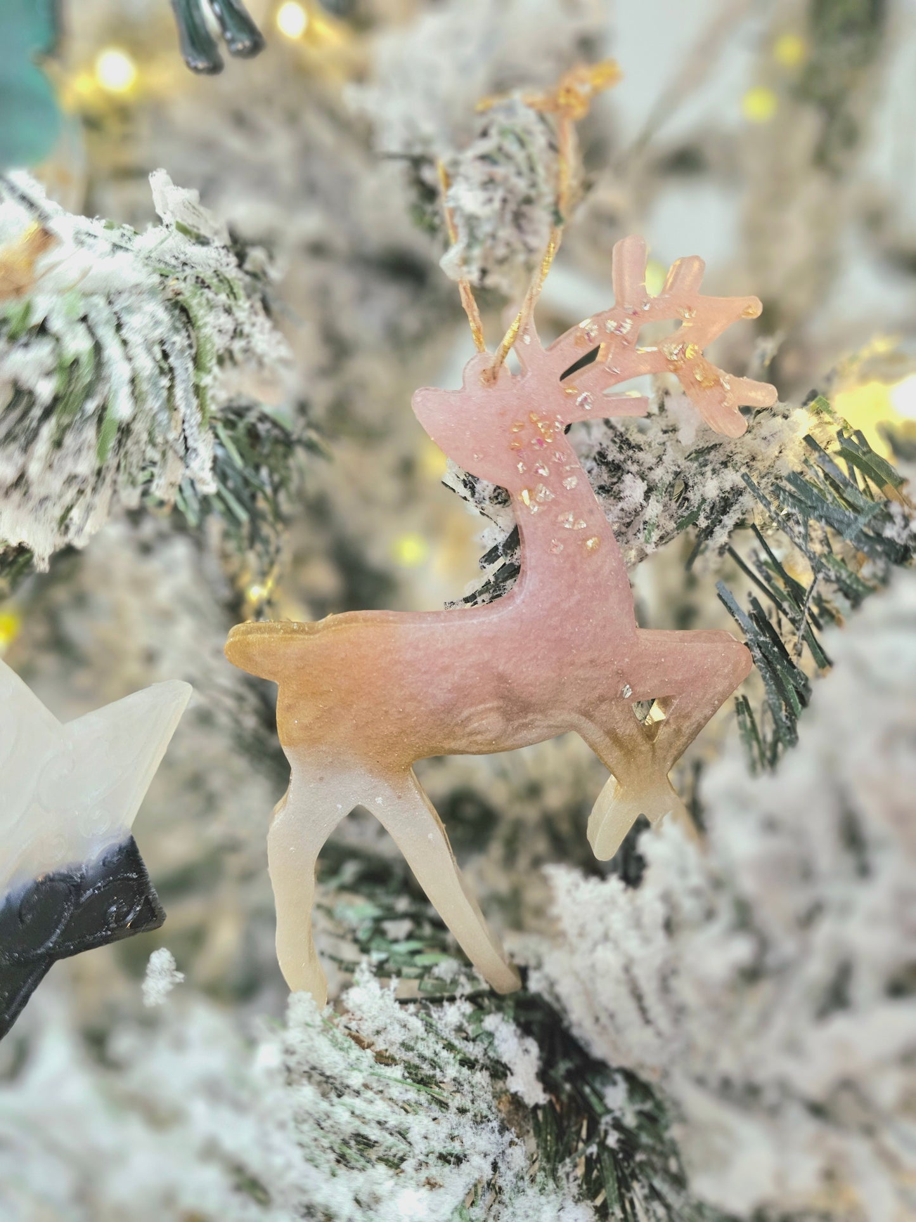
At full length, the resin reindeer ornament near (519, 635) measures close to 95 mm.
The width across the resin reindeer ornament near (519, 635) works out to 54 mm.
The resin reindeer ornament near (519, 635) is at a depth of 115 mm.
